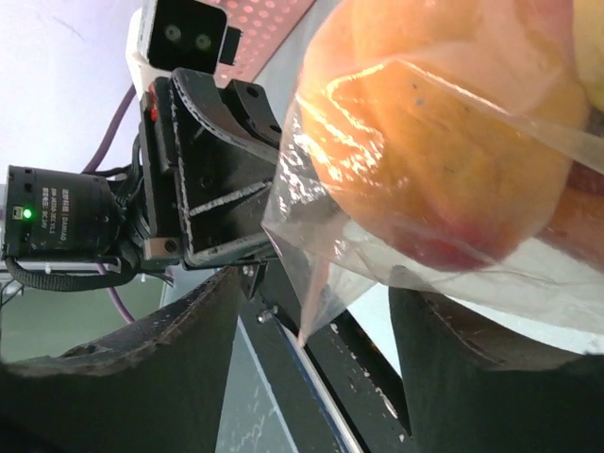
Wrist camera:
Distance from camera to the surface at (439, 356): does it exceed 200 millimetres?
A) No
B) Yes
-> A) No
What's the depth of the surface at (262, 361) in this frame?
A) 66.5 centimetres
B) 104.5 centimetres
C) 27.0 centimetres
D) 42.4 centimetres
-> D) 42.4 centimetres
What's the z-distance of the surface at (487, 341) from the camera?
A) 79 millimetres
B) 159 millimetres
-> A) 79 millimetres
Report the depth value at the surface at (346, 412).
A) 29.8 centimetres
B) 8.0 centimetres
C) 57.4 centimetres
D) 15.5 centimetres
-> A) 29.8 centimetres
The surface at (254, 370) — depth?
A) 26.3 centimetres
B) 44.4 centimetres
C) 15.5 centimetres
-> B) 44.4 centimetres
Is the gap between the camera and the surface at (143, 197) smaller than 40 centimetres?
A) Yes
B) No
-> A) Yes
